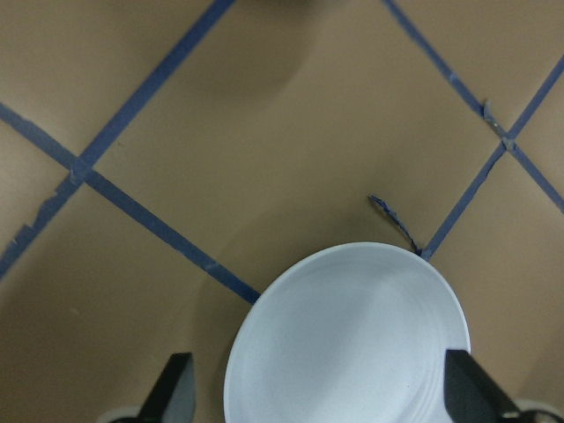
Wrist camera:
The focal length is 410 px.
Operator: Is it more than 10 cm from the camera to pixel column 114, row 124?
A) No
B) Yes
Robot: B
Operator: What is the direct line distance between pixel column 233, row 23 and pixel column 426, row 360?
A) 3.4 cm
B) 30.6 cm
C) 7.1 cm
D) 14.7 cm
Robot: B
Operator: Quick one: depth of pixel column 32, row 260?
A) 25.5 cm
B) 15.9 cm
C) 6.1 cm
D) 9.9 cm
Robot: A
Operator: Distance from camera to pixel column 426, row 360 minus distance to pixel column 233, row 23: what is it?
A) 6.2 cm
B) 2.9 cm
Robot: A
